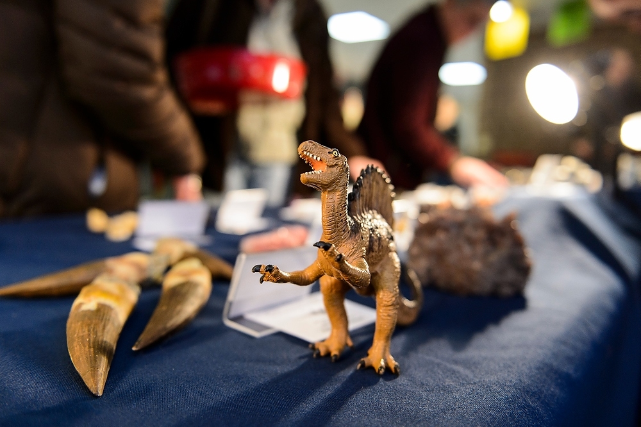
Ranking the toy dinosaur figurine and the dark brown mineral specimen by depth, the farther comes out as the dark brown mineral specimen.
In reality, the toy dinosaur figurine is 7 cm wide.
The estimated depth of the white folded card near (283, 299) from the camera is 35 cm.
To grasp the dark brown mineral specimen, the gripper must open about 9 cm.
